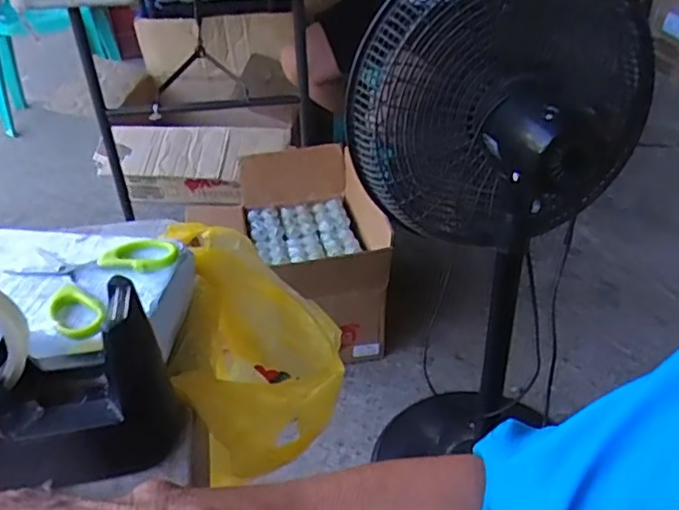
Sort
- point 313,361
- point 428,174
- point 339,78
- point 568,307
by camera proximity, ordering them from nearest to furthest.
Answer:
point 313,361 → point 428,174 → point 568,307 → point 339,78

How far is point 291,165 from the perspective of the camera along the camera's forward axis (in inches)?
59.20

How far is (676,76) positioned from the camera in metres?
2.145

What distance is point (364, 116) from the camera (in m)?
0.883

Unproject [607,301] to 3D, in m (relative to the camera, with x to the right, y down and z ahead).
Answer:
(0.641, 0.112, 1.527)

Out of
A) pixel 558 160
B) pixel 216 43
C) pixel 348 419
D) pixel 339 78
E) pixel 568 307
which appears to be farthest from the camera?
pixel 216 43

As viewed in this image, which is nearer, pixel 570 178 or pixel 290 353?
pixel 290 353

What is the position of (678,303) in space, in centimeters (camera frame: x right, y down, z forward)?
(81.3, 11.6, 153.1)

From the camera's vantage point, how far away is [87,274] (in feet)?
1.438

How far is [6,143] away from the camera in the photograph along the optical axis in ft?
8.090

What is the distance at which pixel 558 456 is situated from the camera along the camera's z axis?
292mm

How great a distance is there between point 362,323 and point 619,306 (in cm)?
63.4

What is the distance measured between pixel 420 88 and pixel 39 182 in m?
1.633

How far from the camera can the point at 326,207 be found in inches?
62.18

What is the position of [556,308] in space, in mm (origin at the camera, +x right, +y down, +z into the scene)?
(505, 124, 1486)

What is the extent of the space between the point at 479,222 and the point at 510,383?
55.3cm

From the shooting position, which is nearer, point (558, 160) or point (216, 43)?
point (558, 160)

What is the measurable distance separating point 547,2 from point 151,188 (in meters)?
1.470

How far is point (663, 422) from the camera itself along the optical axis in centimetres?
25.7

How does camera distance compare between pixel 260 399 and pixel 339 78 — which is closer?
pixel 260 399

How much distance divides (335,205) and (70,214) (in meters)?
0.886

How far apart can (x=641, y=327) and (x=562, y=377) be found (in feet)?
0.846

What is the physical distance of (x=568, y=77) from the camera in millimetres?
846
